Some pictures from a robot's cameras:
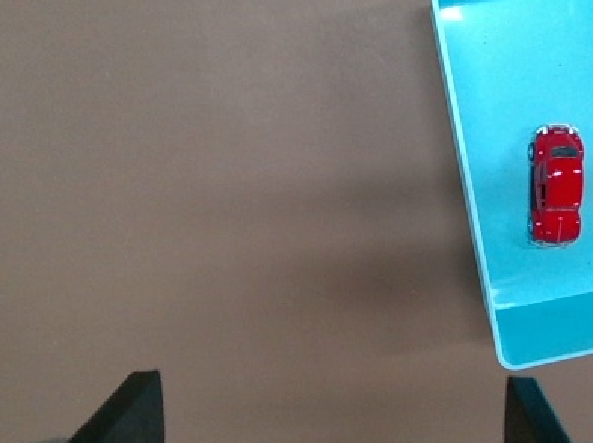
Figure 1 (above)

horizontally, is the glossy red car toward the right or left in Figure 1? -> right
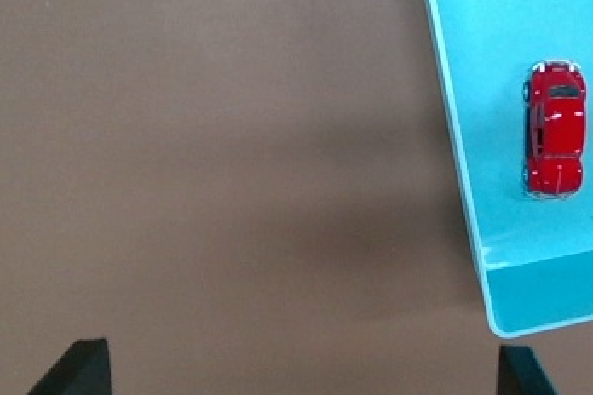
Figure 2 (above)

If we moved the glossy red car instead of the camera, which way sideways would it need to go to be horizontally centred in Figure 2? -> left
